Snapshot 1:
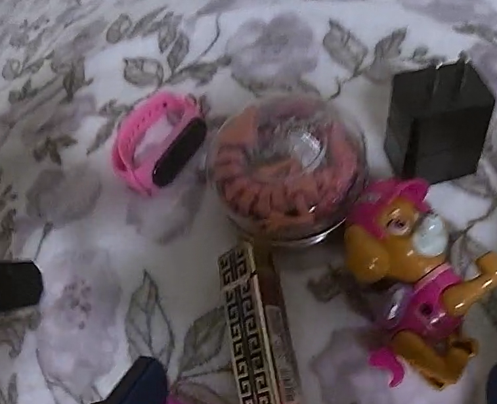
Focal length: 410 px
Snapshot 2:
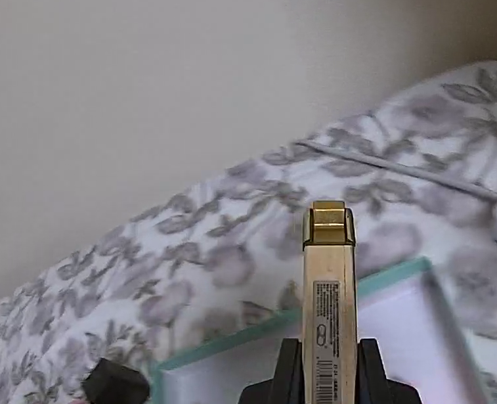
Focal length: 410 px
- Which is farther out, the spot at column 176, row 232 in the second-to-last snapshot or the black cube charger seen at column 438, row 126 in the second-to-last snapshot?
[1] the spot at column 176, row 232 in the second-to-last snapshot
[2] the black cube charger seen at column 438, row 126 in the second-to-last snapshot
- 1
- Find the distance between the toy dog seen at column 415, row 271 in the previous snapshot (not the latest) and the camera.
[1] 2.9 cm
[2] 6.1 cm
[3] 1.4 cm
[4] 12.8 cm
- 4
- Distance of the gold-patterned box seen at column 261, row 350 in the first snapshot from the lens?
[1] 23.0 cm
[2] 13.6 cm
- 2
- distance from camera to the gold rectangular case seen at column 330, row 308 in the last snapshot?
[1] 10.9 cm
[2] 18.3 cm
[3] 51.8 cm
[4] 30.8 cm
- 1
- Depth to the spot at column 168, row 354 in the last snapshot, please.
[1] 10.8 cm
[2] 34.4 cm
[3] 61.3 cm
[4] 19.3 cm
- 2
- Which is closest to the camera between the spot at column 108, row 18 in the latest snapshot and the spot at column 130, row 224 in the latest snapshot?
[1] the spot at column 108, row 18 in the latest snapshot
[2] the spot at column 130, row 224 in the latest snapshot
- 1
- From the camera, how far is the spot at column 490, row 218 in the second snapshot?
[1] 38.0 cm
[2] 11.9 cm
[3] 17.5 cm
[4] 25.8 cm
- 4
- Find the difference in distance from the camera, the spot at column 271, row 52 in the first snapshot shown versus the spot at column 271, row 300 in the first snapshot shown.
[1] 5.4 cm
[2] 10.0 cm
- 2
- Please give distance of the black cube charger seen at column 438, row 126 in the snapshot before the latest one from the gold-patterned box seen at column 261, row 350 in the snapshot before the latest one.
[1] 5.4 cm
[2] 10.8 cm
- 2
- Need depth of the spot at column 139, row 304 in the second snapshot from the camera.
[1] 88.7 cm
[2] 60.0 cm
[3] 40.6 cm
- 3
